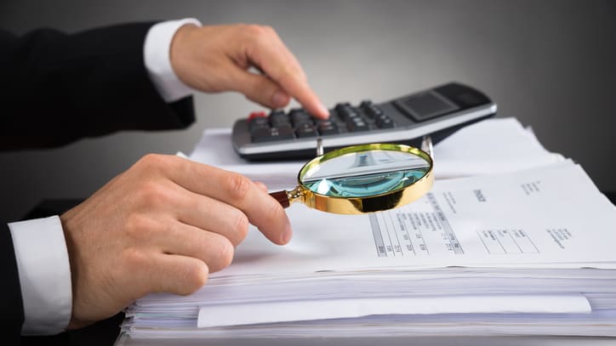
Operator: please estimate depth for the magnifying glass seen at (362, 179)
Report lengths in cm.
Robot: 57.9 cm or so.
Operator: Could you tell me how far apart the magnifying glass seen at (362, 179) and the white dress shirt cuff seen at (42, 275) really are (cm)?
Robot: roughly 18.8 cm
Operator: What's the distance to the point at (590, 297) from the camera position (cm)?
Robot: Roughly 53.3 cm.
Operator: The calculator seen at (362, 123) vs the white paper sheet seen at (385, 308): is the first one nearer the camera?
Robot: No.
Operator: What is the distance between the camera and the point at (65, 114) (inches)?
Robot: 37.9 in, roughly.
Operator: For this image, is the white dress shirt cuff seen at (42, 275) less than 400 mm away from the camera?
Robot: No.
